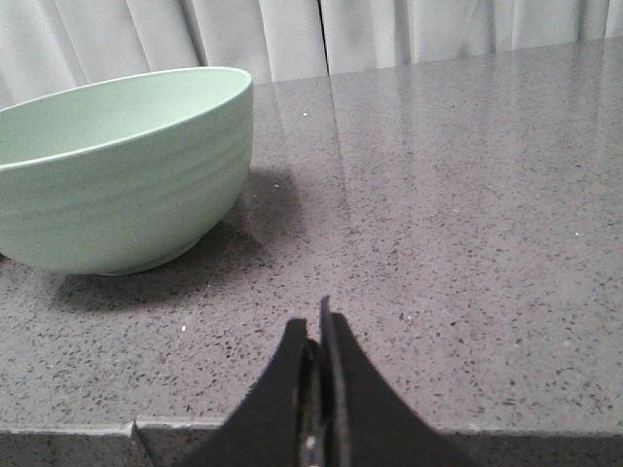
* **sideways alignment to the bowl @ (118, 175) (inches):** left: 3.7
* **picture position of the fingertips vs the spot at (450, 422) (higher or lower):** higher
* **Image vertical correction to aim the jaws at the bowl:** up
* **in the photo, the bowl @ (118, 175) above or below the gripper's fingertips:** above
